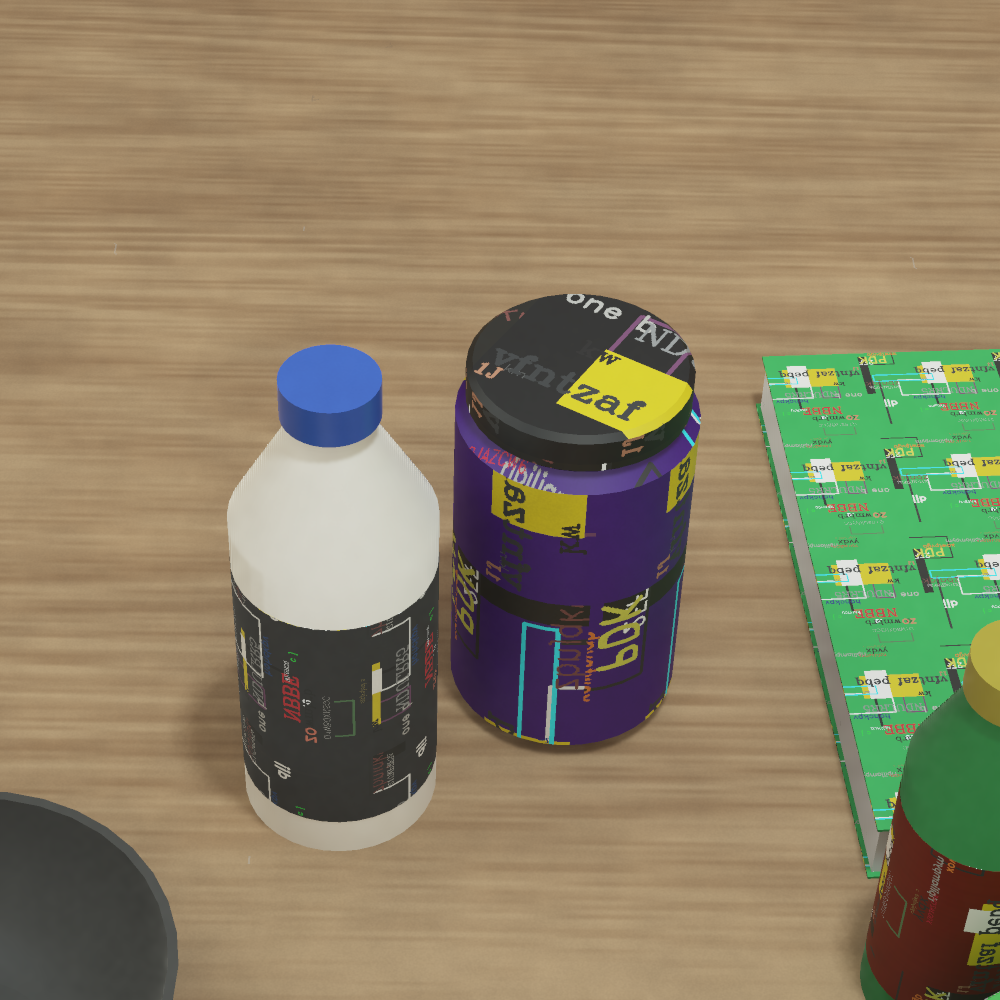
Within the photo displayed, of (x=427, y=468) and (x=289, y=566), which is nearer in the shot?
(x=289, y=566)

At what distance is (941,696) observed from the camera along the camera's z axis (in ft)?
2.657

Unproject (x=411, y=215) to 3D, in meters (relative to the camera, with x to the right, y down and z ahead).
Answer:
(-0.038, -0.122, 1.036)

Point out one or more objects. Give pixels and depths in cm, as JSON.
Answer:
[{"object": "bottle", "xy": [336, 613], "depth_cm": 71.1}]

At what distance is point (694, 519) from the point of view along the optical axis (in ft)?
2.968

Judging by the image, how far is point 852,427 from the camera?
2.974ft

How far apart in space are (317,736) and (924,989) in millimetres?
199

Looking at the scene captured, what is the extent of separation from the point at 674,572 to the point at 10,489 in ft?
0.886

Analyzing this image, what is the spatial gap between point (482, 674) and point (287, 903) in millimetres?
101

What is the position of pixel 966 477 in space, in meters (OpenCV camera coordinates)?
(0.171, -0.008, 0.888)

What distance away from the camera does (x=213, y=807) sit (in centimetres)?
79.9

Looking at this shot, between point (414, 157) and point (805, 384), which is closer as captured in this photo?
point (805, 384)

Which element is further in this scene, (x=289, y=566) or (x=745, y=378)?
(x=745, y=378)

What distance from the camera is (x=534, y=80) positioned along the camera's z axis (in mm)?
1112

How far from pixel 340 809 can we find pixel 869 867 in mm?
173

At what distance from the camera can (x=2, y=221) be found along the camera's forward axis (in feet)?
3.363

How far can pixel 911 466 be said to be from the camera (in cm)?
89.2

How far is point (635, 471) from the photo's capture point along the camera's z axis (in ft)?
2.423
